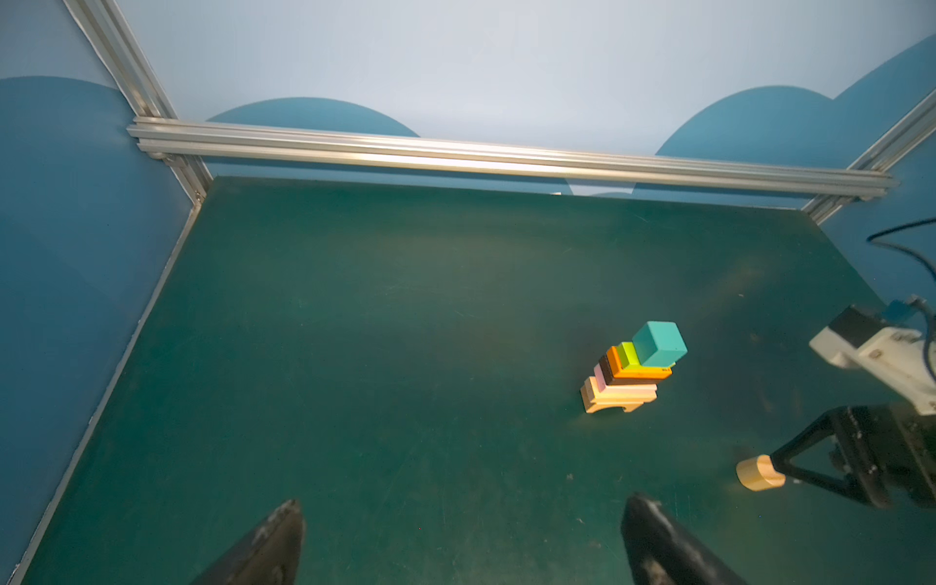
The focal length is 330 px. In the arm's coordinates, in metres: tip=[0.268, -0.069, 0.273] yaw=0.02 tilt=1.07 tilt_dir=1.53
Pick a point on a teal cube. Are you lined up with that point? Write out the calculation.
Teal cube: at (658, 340)
Going straight down, the gripper lands at: (425, 547)
Gap right in the picture ≈ 0.201 m
Gap up in the picture ≈ 0.144 m
Picture right, in the arm's axes = (cos(yaw), sin(yaw)) = (cos(0.02), sin(0.02)) = (1.000, 0.020)
Picture up, in the arm's axes = (-sin(yaw), cos(yaw)) = (-0.020, 1.000)
Move = gap right * picture right + gap up * picture up = 0.201 * (1.000, 0.020) + 0.144 * (-0.020, 1.000) = (0.198, 0.148) m
New position = tip + move = (0.268, -0.069) + (0.198, 0.148) = (0.466, 0.079) m
Length of the move = sqrt(0.198^2 + 0.148^2) = 0.247 m
Lined up (within 0.02 m)? 0.247 >= 0.02, so no
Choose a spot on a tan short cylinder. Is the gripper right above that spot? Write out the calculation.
Tan short cylinder: at (758, 476)
Going straight down, the gripper lands at: (425, 547)
Gap right in the picture ≈ 0.357 m
Gap up in the picture ≈ 0.058 m
Picture right, in the arm's axes = (cos(yaw), sin(yaw)) = (cos(0.02), sin(0.02)) = (1.000, 0.020)
Picture up, in the arm's axes = (-sin(yaw), cos(yaw)) = (-0.020, 1.000)
Move = gap right * picture right + gap up * picture up = 0.357 * (1.000, 0.020) + 0.058 * (-0.020, 1.000) = (0.356, 0.065) m
New position = tip + move = (0.268, -0.069) + (0.356, 0.065) = (0.624, -0.004) m
Length of the move = sqrt(0.356^2 + 0.065^2) = 0.362 m
Lined up (within 0.02 m)? 0.362 >= 0.02, so no
